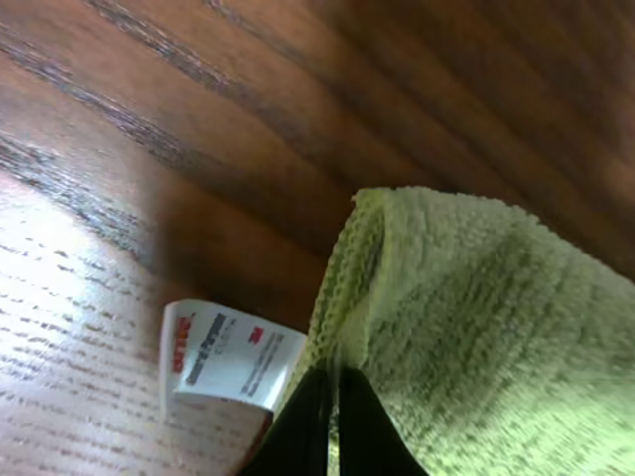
At what distance from the camera does pixel x=377, y=33 appear? Roughly 8.4cm.
I want to know how far pixel x=273, y=319 is from the camera. Somewhere near 9.8cm.
Camera-wise, pixel x=134, y=198 or pixel x=627, y=280, which is closer? Pixel x=134, y=198, I think.
Tell me the distance from the viewpoint to pixel x=470, y=101. Looks like 9.3cm.
Tell me the distance between the camera and pixel x=237, y=91. I'd estimate 8.2cm.
Report the depth value at pixel x=97, y=377. The depth is 9.2cm.
